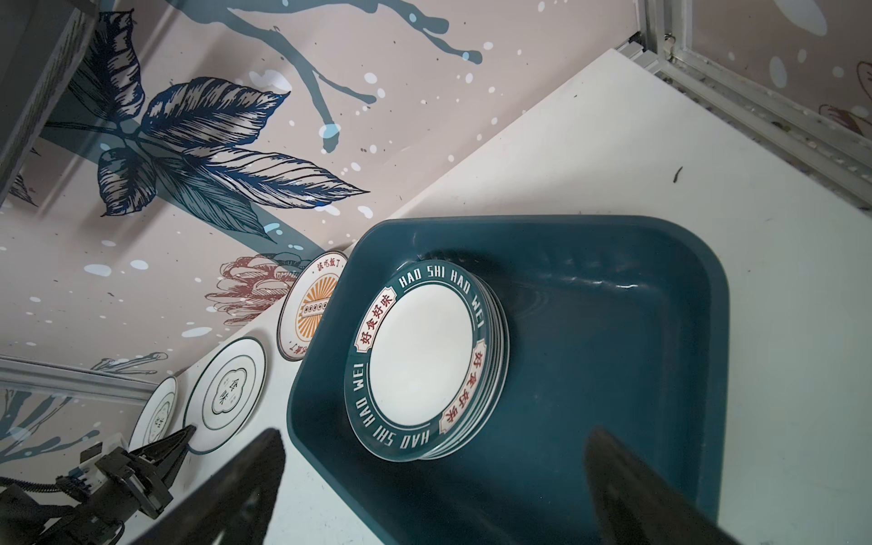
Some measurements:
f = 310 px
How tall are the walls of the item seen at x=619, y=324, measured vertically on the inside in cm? 7.0
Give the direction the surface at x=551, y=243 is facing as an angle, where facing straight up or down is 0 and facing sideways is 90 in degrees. 81
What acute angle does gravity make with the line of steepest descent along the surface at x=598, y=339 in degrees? 88
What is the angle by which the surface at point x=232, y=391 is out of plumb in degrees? 89
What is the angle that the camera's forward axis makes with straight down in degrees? 45
